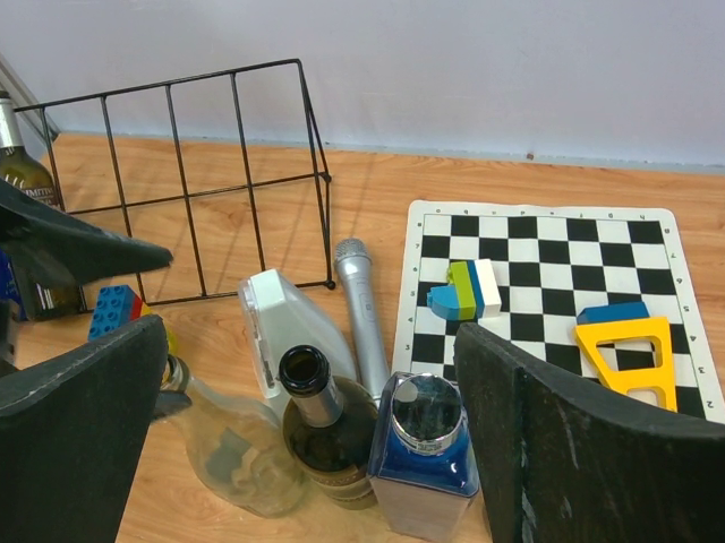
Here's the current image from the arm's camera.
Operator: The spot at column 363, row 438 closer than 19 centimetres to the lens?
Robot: No
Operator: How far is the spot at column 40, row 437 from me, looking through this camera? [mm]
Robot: 82 millimetres
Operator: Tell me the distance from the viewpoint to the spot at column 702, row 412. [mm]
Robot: 514 millimetres
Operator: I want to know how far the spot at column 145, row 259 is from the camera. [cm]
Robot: 27.1 centimetres
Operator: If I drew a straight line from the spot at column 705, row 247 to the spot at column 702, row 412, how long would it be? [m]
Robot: 0.217 metres
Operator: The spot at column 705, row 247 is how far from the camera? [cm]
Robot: 62.2 centimetres
